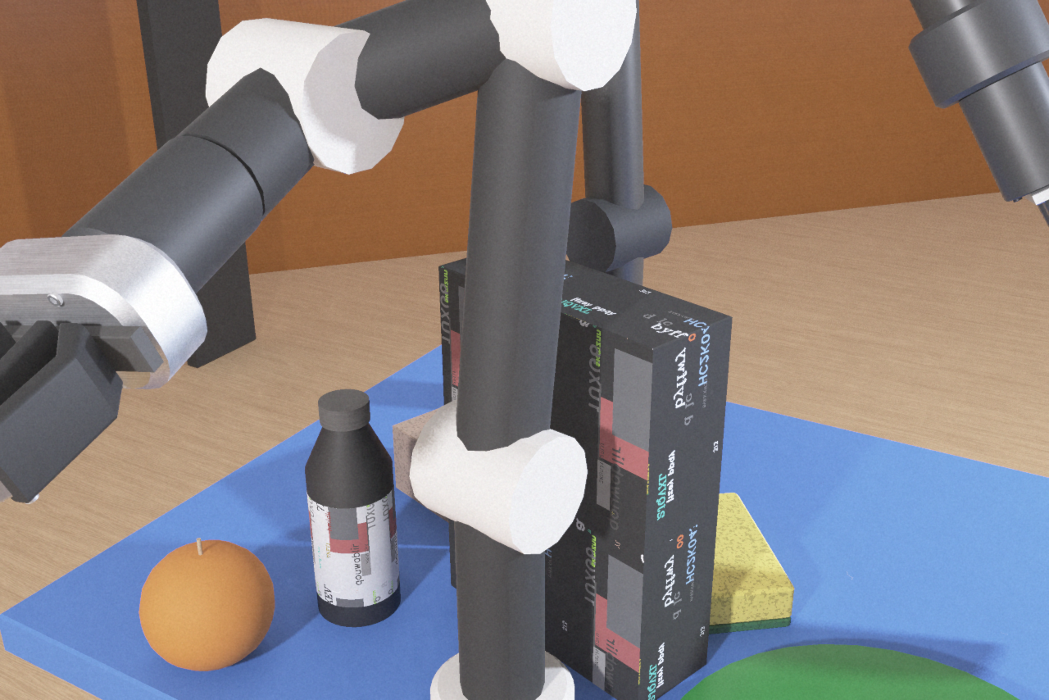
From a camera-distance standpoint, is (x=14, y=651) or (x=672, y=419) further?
(x=14, y=651)

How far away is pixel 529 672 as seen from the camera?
571 mm

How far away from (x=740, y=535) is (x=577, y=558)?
0.156 m

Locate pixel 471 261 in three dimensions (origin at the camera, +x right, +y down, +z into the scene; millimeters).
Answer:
(-24, -39, 500)

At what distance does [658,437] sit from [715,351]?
5.4 cm

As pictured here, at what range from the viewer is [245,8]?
3.288 meters

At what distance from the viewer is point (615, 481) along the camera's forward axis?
57.9 cm

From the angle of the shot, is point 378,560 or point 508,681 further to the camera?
point 378,560

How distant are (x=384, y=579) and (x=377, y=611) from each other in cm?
2.2

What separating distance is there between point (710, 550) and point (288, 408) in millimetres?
2208

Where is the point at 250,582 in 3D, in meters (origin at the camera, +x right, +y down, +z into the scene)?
(-0.157, 0.133, 0.640)

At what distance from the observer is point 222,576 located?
2.072 feet

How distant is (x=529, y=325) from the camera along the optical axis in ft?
1.635

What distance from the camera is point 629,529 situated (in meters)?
0.581

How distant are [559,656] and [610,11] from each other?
0.378 m

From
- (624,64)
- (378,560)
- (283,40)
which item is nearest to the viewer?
(283,40)

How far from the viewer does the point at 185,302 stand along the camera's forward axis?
14.45 inches

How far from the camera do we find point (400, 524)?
0.800m

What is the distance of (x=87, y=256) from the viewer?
35.8cm

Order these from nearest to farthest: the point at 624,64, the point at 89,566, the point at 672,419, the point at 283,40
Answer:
the point at 283,40
the point at 672,419
the point at 89,566
the point at 624,64

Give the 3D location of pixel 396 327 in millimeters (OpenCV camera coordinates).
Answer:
(-365, -64, 3188)

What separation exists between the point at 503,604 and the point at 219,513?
34.1 centimetres

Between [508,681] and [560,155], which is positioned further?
[508,681]
